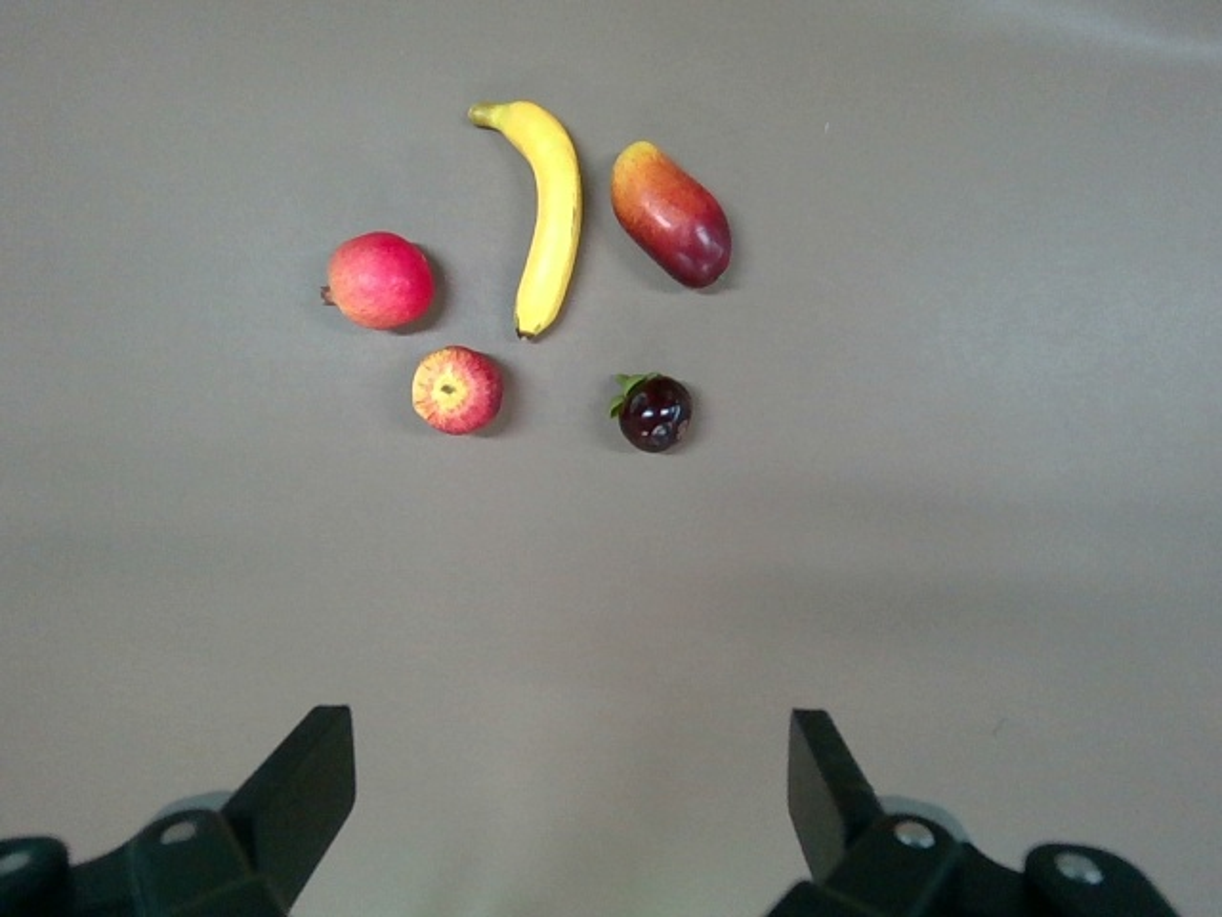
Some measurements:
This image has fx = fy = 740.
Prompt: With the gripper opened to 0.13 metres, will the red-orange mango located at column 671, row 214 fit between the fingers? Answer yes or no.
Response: yes

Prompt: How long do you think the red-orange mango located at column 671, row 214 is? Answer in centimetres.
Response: approx. 11.6 centimetres

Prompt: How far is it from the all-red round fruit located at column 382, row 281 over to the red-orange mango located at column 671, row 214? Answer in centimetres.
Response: approx. 22.3 centimetres

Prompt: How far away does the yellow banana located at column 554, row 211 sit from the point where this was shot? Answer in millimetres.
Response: approx. 568 millimetres

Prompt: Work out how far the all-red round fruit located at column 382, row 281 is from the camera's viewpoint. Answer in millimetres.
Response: approx. 558 millimetres

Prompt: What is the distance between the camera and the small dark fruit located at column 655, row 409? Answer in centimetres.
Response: approx. 57.2 centimetres

